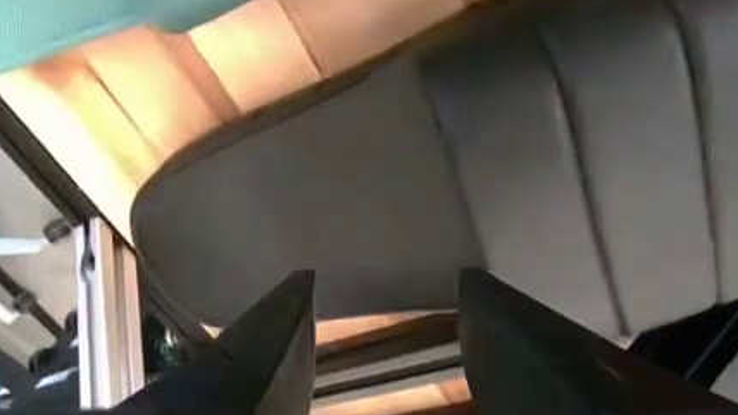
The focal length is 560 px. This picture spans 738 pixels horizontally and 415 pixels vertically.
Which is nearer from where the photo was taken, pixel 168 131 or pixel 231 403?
pixel 231 403

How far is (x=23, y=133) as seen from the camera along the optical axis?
0.238 metres

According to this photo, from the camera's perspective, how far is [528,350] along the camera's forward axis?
2.98 inches

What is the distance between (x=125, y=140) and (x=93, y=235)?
0.195ft

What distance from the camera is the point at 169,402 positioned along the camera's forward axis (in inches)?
2.28

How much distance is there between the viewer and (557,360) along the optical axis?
0.231ft

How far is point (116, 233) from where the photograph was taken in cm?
26.6

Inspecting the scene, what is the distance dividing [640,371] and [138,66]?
199 millimetres

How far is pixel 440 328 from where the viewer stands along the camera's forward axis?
0.246 m

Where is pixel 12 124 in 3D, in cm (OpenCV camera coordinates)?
(-15.7, -3.7, 23.7)

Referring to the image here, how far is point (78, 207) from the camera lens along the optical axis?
0.258 metres

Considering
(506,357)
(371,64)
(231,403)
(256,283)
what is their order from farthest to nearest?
(256,283)
(371,64)
(506,357)
(231,403)

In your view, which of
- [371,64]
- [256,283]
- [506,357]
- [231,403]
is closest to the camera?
[231,403]

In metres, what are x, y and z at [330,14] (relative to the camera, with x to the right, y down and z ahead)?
(-0.013, -0.064, 0.185)

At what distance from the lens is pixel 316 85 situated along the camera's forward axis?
197 mm

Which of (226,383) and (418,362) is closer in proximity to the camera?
(226,383)

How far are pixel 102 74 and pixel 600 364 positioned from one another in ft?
0.684

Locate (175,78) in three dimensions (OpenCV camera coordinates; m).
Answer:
(-0.074, -0.050, 0.209)

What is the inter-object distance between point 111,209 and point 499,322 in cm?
22.0

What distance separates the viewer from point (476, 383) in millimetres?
95

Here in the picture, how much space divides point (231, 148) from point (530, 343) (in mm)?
155

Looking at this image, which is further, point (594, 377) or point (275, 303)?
point (275, 303)

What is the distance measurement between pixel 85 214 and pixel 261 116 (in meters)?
0.117
